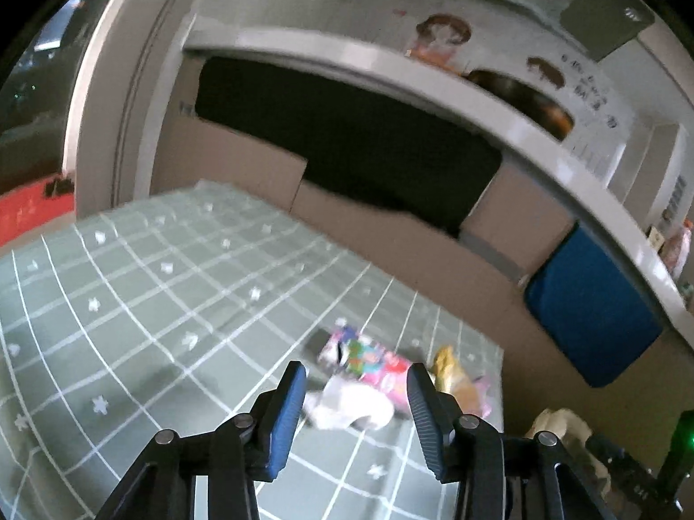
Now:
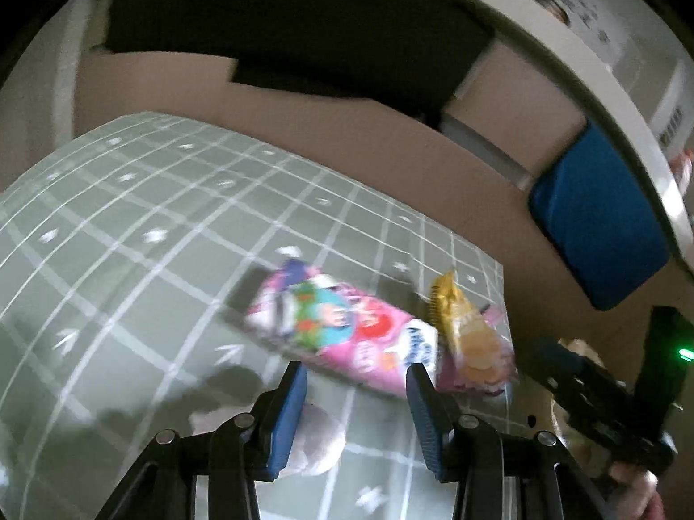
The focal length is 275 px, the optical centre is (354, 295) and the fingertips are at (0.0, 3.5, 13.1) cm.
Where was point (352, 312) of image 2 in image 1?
[383, 357]
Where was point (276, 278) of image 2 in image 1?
[335, 335]
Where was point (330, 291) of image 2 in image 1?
[369, 347]
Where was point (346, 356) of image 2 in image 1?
[376, 381]
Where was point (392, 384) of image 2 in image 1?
[400, 402]
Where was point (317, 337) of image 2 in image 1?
[361, 369]
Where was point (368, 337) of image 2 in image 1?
[392, 371]
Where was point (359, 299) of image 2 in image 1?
[388, 351]
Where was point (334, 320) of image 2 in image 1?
[371, 359]
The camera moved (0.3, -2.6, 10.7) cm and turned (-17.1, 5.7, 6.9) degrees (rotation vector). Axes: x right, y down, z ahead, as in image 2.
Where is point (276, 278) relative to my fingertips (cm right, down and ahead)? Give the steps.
In image 1: (335, 335)
Lens distortion: too large to triangulate
Depth ≈ 14.9 cm
Right of the camera = (x - centre x) * depth / focal length = (276 - 354) * 14.9 / 275 = -4.2 cm
Down from the camera = (y - centre y) * depth / focal length = (278 - 295) * 14.9 / 275 = -0.9 cm
From the fingertips = (right, down, depth) - fingertips = (-4.2, -0.9, 14.9) - (0.0, 3.5, 13.1) = (-4.2, -4.4, 1.8) cm
Between the fingers? no
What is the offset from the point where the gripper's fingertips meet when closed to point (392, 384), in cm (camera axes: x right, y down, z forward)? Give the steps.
In image 1: (400, 402)
Lens distortion: too large to triangulate
Depth ≈ 14.5 cm
Right of the camera ≈ 2.1 cm
Down from the camera ≈ 4.9 cm
From the fingertips = (right, down, depth) - fingertips = (2.1, 4.9, 14.5) - (0.0, 3.5, 13.1) = (2.1, 1.4, 1.4) cm
Between the fingers? maybe
